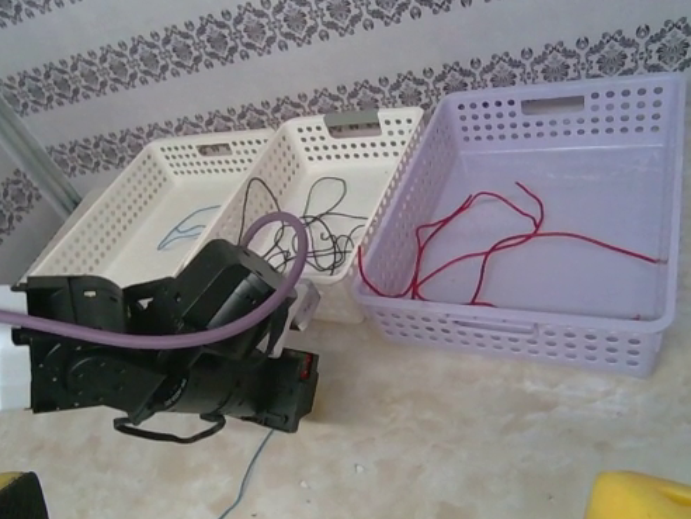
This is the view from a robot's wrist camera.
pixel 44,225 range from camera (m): 1.009
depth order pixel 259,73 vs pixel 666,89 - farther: pixel 259,73
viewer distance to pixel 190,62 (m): 0.791
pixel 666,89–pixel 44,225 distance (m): 0.994
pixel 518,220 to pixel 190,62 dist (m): 0.505
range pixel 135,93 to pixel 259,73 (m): 0.217
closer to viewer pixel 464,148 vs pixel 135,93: pixel 464,148
